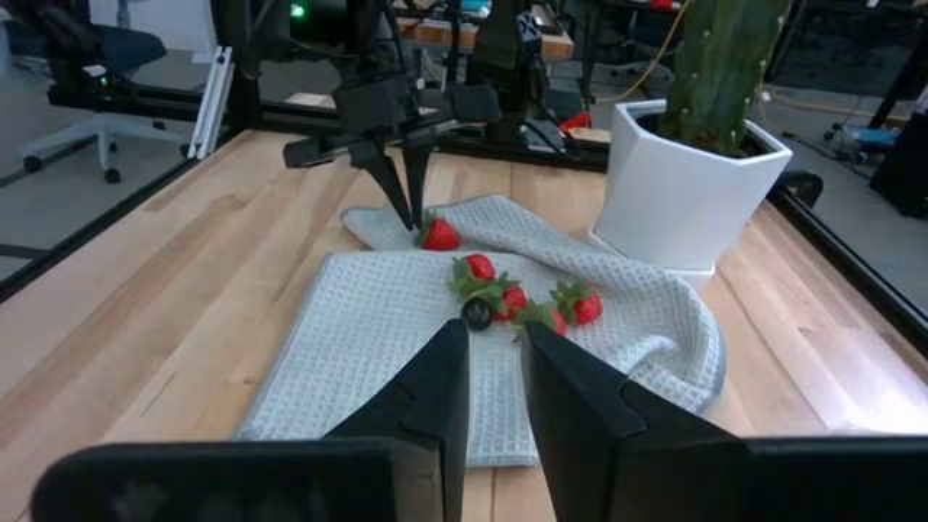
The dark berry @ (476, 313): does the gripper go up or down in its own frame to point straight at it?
down
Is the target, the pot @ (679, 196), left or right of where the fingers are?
right
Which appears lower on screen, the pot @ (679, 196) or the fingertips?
the fingertips
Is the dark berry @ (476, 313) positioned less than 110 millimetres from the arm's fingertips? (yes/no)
no
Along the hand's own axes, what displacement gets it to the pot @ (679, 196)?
right by 161 millimetres, down by 28 millimetres, forward by 269 millimetres
